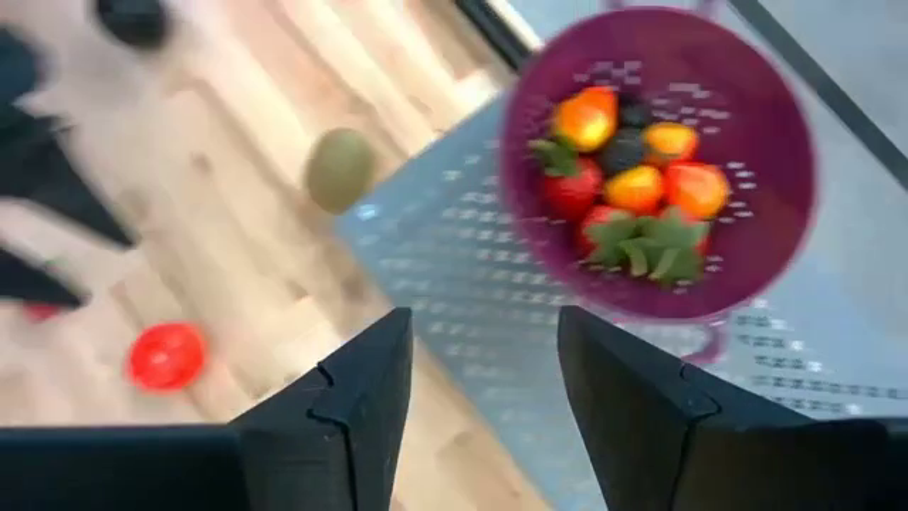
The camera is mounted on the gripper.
1. Which of the kiwi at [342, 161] or the purple colander would a right-to-left scan of the image pass over first?
The purple colander.
2. If the photo is rotated 180 degrees, on which side of the purple colander does the kiwi appear, left or right?
Right.
3. To focus on the dark berry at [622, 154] instead of the kiwi, should a photographer set the lens farther or nearer?
Nearer.
4. In top-left-origin pixel coordinates, is the y of the dark berry minus the y of the purple colander positive or negative?
Positive.
